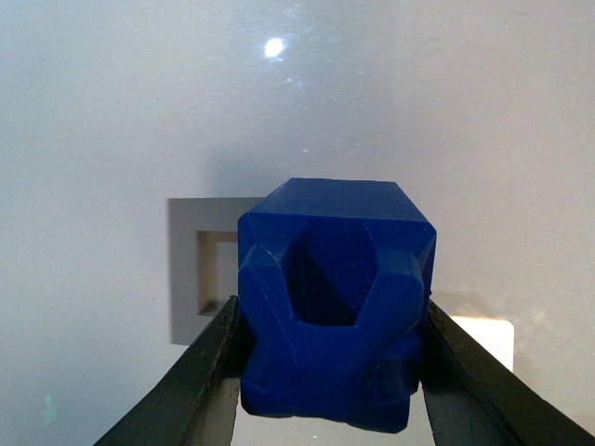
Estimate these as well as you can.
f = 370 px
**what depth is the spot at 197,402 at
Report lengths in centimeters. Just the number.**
6.4

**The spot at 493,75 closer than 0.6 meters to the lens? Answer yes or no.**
Yes.

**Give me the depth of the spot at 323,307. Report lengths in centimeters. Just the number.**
9.3

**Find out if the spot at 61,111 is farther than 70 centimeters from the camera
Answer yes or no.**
No.

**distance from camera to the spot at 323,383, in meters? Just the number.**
0.070

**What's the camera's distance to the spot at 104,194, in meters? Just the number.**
0.304

